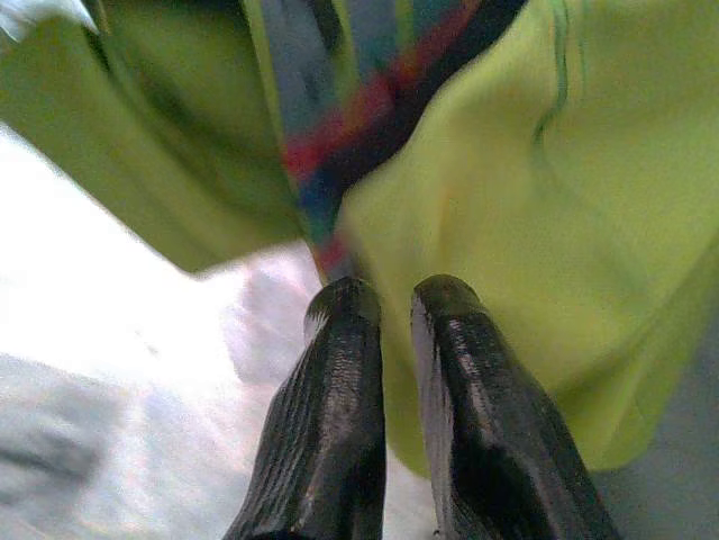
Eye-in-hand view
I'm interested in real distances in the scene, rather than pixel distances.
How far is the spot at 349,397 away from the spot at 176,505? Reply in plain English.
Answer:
Between the spot at 349,397 and the spot at 176,505, the distance is 739mm.
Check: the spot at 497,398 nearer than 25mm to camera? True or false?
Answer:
False.
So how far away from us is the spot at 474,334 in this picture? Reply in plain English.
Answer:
From the lens, the spot at 474,334 is about 70mm away.
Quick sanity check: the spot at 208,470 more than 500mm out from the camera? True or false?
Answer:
True.
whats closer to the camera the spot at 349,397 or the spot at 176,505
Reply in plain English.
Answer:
Of the spot at 349,397 and the spot at 176,505, the shallower in depth is the spot at 349,397.
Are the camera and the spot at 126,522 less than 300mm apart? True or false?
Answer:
False.
